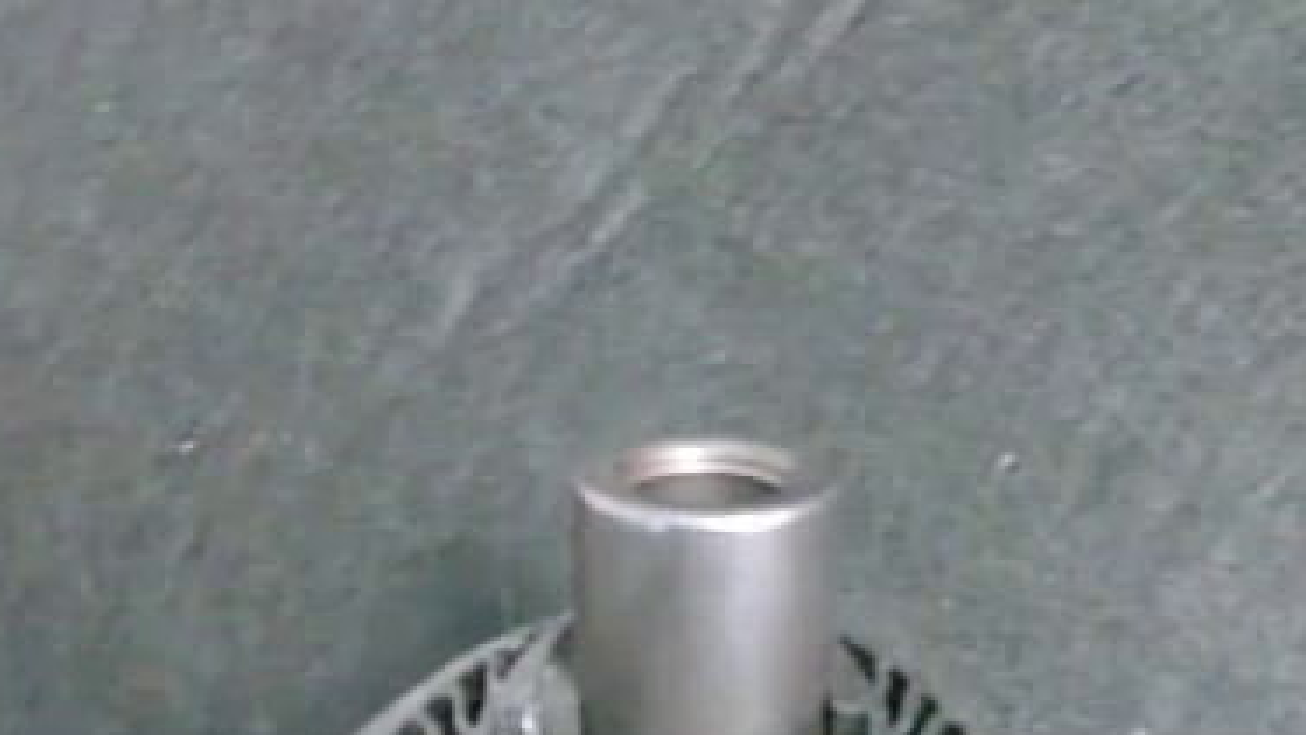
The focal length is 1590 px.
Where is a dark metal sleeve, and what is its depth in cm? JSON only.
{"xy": [702, 631], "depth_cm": 11.6}
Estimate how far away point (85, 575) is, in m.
0.19
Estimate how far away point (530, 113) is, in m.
0.19
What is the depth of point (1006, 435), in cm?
16.5
